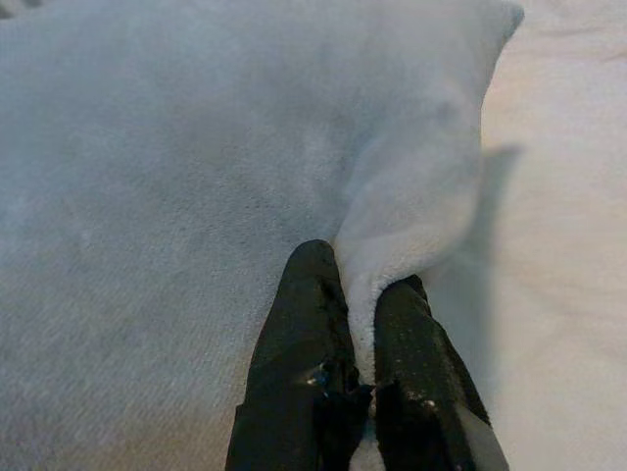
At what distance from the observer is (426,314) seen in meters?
0.070

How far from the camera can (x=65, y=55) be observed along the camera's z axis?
0.385ft

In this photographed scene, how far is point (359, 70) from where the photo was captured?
12.0 cm

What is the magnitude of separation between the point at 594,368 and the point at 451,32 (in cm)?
18.7

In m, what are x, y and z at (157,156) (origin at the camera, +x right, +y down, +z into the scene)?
(-0.041, -0.020, 0.102)

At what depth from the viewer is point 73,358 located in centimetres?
7.6

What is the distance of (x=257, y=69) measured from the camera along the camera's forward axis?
0.378 ft

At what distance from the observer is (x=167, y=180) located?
9.9cm

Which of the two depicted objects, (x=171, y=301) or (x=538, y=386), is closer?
(x=171, y=301)

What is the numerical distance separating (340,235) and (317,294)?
0.028 metres

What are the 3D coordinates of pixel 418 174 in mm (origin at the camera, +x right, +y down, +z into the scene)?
(26, -15, 102)

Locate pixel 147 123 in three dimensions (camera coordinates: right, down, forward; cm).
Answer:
(-4.5, -2.9, 10.5)

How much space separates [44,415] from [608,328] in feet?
0.861

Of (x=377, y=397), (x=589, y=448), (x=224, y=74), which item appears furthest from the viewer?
(x=589, y=448)

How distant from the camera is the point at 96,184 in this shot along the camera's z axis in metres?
0.098

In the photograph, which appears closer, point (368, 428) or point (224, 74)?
point (368, 428)

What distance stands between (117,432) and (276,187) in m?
0.065

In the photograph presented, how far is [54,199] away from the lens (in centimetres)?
9.5

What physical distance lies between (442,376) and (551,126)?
399 mm

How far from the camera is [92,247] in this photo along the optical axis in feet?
0.293

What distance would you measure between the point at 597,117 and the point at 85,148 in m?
0.422

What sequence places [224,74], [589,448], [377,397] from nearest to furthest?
[377,397]
[224,74]
[589,448]
